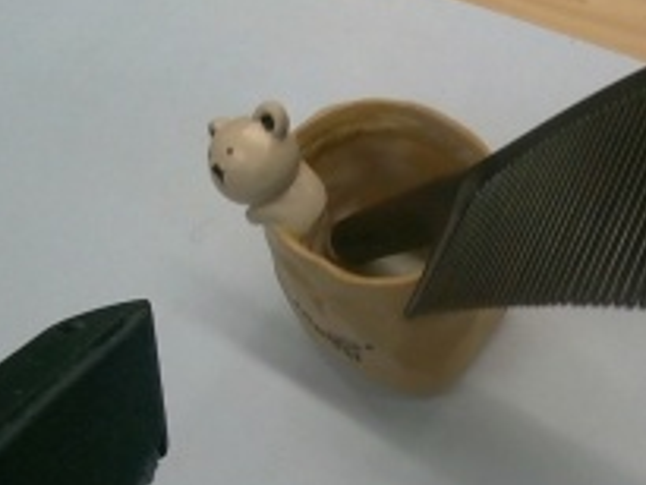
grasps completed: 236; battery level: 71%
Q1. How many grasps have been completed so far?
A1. So far, 236 grasps have been completed.

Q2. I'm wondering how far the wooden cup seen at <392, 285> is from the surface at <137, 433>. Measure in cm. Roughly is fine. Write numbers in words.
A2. Eleven centimetres.

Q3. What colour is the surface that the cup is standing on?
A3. The surface is a pale bluish grey.

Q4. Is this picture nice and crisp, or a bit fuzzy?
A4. It's a bit fuzzy, with soft edges and little fine detail.

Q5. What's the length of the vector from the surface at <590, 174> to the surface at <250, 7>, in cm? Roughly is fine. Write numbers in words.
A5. Thirty-four centimetres.

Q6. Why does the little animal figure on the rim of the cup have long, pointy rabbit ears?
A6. It doesn't; the figure looks like a bear with small, round ears.

